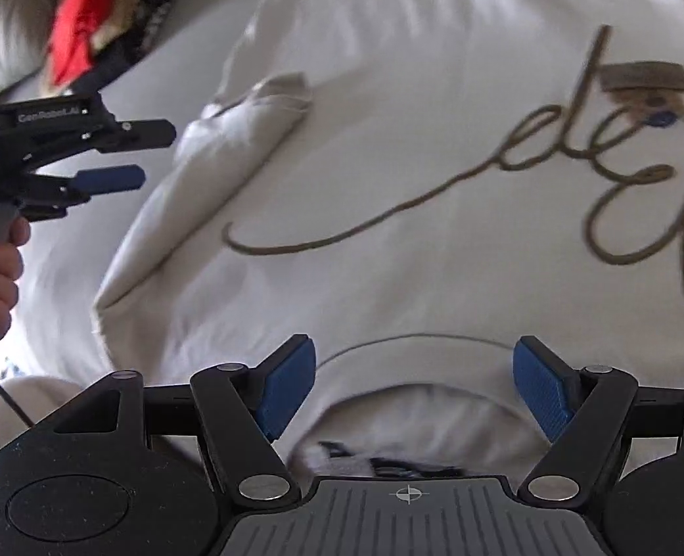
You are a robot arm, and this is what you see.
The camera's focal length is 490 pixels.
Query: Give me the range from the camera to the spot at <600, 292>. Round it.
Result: around 17 centimeters
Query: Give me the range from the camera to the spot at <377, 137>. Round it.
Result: around 27 centimeters
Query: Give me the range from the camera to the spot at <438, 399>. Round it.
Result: around 18 centimeters
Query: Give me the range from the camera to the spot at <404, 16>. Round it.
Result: around 31 centimeters
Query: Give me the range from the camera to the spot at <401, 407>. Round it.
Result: around 19 centimeters
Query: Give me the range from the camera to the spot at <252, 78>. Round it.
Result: around 37 centimeters
